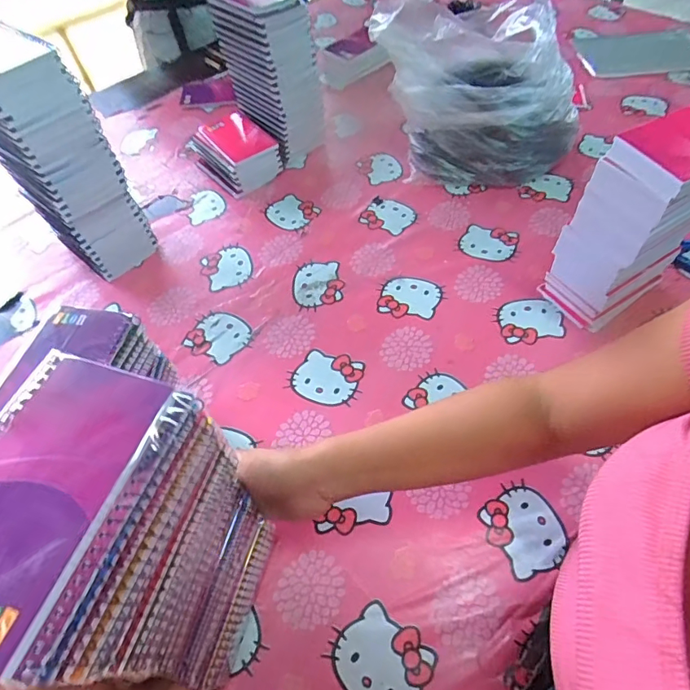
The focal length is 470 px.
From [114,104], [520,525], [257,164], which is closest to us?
[520,525]

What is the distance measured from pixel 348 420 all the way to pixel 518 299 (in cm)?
28.5

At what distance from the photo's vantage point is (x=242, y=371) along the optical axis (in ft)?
1.938

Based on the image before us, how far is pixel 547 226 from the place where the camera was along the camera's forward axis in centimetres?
68.7

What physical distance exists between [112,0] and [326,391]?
129.9cm

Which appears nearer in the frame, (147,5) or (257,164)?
(257,164)

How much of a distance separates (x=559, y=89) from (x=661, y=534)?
26.70 inches

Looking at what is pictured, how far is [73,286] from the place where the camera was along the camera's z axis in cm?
68.9

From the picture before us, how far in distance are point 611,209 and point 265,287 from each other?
0.435 metres

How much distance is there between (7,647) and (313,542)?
31.0cm

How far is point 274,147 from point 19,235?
0.432m

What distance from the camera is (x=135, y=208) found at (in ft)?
2.162

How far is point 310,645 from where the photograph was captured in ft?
1.392

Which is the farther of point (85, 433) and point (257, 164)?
point (257, 164)

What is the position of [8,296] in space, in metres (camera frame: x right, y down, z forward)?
(-0.485, -0.070, 0.689)

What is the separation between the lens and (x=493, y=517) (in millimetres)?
473

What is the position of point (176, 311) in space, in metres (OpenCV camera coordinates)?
(-0.233, -0.046, 0.657)

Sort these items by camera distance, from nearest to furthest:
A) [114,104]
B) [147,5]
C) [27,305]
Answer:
[27,305] → [114,104] → [147,5]

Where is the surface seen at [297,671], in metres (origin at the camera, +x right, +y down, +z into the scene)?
(-0.041, 0.284, 0.414)

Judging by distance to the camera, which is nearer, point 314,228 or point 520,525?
point 520,525

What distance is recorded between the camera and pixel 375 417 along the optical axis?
544 mm

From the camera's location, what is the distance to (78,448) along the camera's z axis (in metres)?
0.235

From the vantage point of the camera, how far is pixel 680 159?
41.6 cm
